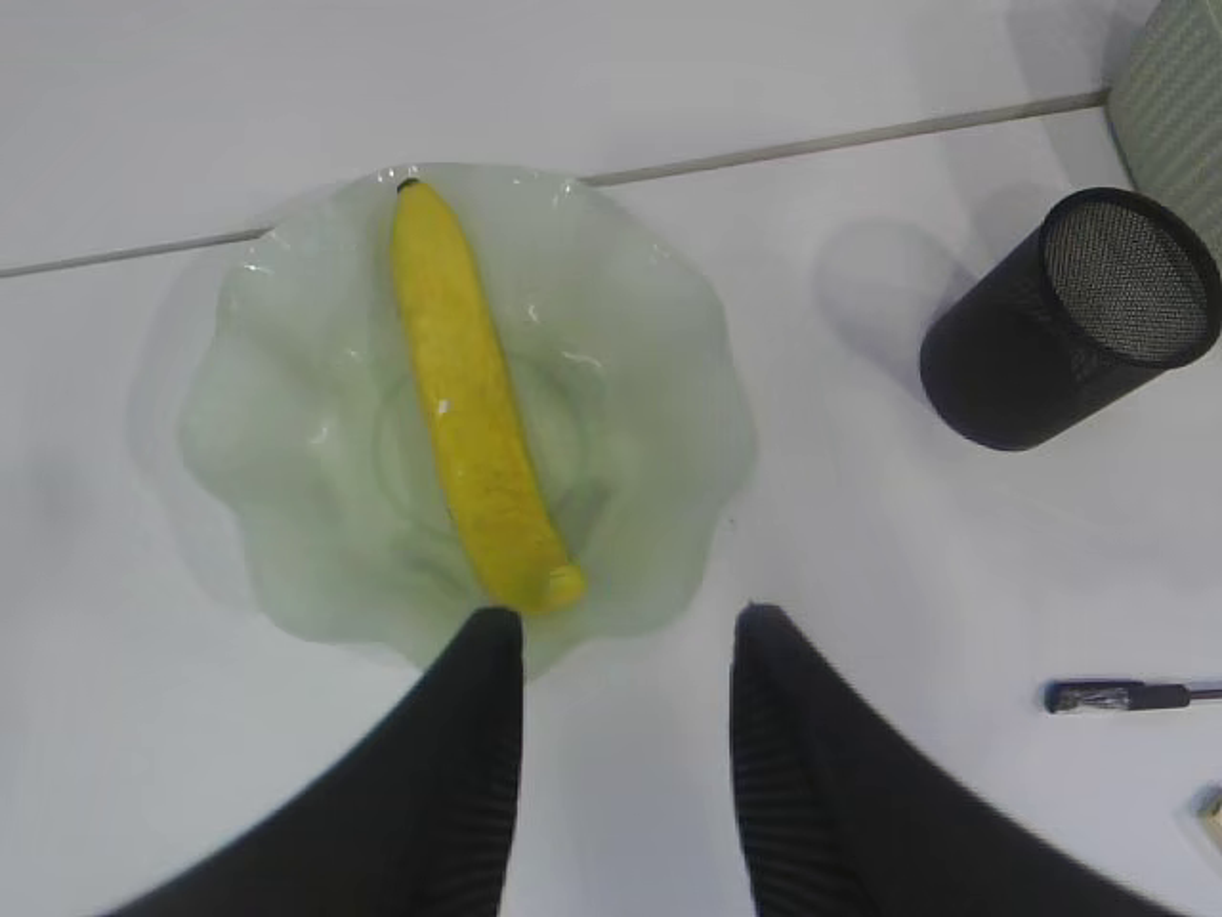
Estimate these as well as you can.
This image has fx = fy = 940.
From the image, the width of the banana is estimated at 4 cm.
